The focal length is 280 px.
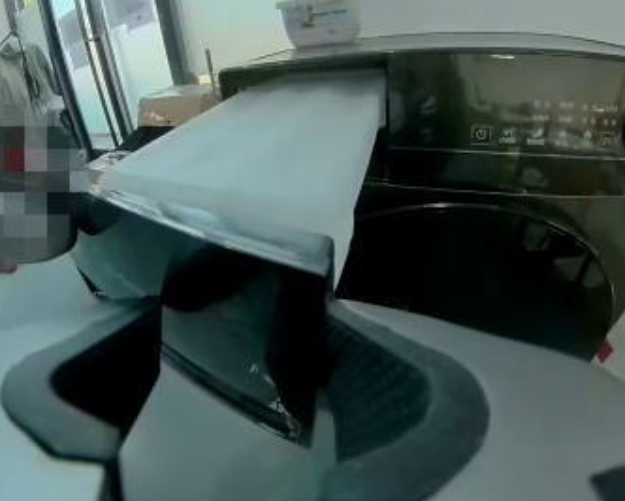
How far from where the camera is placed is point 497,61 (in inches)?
7.75

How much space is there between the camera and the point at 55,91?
5.525 ft

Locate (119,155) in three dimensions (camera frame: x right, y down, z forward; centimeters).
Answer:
(-85.6, -38.8, 102.0)

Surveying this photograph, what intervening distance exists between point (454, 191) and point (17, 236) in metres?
0.339

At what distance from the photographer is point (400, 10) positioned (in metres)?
0.769

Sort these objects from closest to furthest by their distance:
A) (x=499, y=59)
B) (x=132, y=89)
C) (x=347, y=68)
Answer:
(x=499, y=59) < (x=347, y=68) < (x=132, y=89)

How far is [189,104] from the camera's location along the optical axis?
1055 millimetres

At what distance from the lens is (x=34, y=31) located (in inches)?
53.55

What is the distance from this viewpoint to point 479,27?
745 millimetres

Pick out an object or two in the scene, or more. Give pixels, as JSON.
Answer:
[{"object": "machine", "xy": [546, 136]}, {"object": "drawer", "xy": [260, 157]}]

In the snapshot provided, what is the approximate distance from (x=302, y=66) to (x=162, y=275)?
0.261 meters

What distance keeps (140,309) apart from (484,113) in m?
0.291

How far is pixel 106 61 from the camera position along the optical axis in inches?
56.97

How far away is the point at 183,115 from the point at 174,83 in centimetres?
60.1

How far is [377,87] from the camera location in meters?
0.245

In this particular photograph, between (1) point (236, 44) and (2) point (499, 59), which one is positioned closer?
(2) point (499, 59)

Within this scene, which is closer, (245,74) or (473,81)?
(473,81)

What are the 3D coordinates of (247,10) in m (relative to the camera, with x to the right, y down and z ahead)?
(-0.269, -1.160, 1.032)
